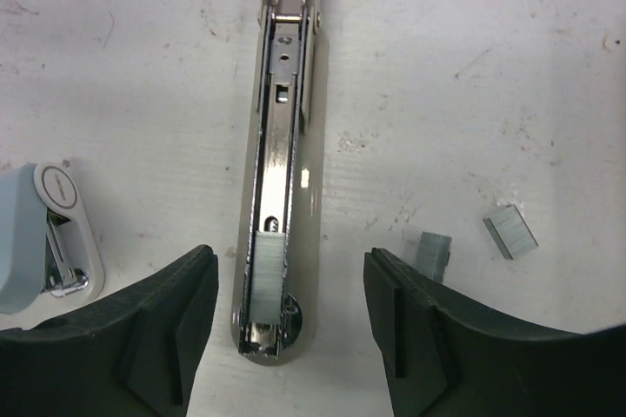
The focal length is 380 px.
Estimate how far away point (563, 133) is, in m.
0.17
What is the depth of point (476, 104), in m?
0.17
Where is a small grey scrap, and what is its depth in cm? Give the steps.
Pixel: (507, 226)
Endpoints: (497, 210), (523, 254)
Span in pixels = √((523 - 497)² + (254 - 210)²) = 51 px
Actual span ≈ 2.1 cm
Depth = focal length · actual span / span in pixels = 380 · 2.1 / 51 = 15.6 cm
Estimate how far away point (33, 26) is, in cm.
19.1
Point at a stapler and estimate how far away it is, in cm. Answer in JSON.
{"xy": [30, 252], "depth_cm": 14.3}
